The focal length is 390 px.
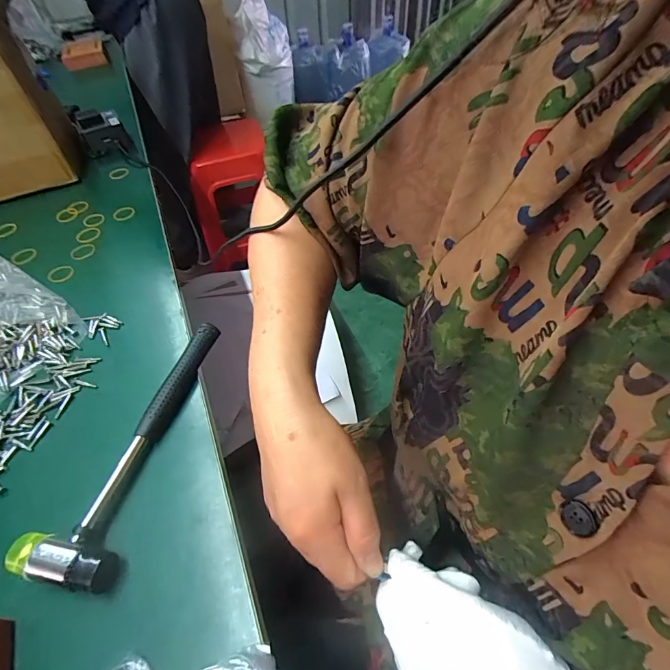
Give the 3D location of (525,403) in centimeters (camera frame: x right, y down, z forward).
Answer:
(9.0, 3.3, 18.4)

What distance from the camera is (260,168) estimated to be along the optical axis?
1.35 metres

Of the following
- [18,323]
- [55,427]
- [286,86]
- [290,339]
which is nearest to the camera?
[290,339]

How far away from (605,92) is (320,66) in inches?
107.10

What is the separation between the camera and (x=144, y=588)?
11.16 inches

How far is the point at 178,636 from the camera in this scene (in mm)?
262

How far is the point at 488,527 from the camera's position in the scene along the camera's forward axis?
0.23 metres

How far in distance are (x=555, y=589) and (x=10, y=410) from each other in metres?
0.47

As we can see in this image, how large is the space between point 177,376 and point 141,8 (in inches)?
45.60

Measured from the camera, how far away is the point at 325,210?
29.8cm

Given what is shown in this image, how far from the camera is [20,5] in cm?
117.3

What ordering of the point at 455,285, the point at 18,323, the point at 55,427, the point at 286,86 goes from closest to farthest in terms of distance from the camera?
the point at 455,285, the point at 55,427, the point at 18,323, the point at 286,86

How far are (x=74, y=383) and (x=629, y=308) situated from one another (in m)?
0.46

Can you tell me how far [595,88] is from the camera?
0.480 feet

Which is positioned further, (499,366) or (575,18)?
(499,366)

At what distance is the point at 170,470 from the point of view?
33.1 centimetres

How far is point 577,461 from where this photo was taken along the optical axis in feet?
0.60

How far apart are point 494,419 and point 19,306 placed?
1.659 feet

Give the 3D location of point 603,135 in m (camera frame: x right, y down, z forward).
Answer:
(0.103, -0.076, 0.149)

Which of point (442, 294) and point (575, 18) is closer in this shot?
point (575, 18)

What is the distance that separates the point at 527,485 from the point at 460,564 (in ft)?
0.47

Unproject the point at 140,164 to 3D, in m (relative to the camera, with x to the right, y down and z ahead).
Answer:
(-0.341, -0.299, 0.681)

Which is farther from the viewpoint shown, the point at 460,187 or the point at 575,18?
the point at 460,187
